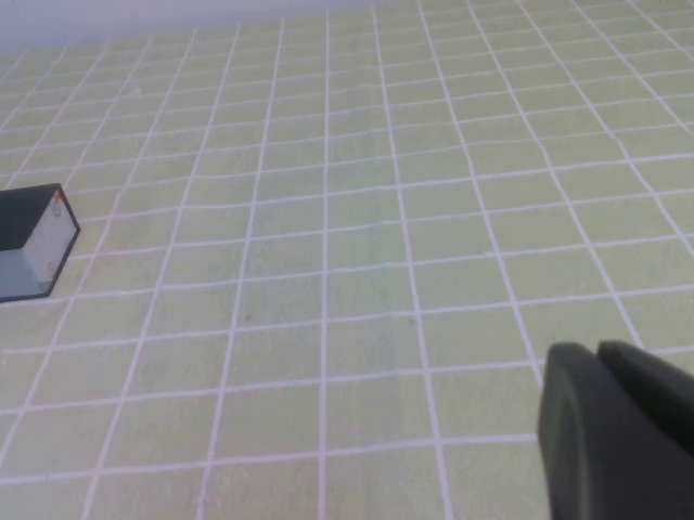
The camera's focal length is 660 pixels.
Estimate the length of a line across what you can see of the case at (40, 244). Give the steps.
Physical size: about 7.2 cm
Endpoints: (40, 185), (40, 297)
Size in pixels = 297 - 185 = 112 px
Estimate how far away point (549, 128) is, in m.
0.478
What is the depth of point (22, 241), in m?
0.374
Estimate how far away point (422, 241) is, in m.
0.389
